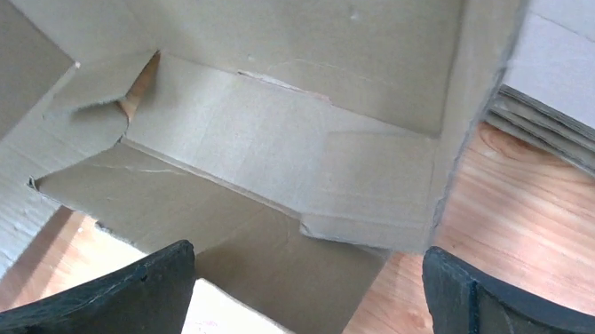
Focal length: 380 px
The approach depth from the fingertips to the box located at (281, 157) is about 67 millimeters.
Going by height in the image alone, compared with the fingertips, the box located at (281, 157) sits higher.
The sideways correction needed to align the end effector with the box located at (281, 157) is 17 millimeters left.
